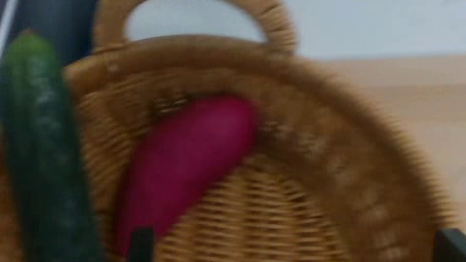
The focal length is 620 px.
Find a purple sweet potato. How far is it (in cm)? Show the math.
Pixel: (182, 159)
Endpoints: (115, 224), (245, 100)
Size in pixels = sqrt((245 - 115)^2 + (224 - 100)^2) = 180 px
True size: about 10.0 cm
Distance from the camera = focal length * true size / size in pixels = 620 * 10.0 / 180 = 34.4 cm
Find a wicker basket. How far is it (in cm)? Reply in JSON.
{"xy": [351, 153], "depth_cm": 32.4}
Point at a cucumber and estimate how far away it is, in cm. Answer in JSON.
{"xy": [48, 175], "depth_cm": 30.2}
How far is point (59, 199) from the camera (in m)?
0.302
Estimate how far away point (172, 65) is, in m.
0.343
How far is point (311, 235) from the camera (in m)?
0.349
